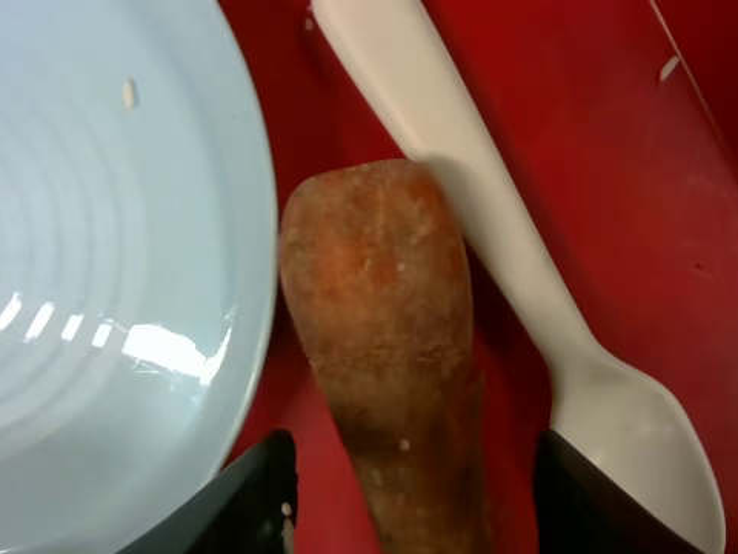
TCP delta to the light blue plate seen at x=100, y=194	7.4 cm to the left, 3.9 cm up and 4.2 cm forward
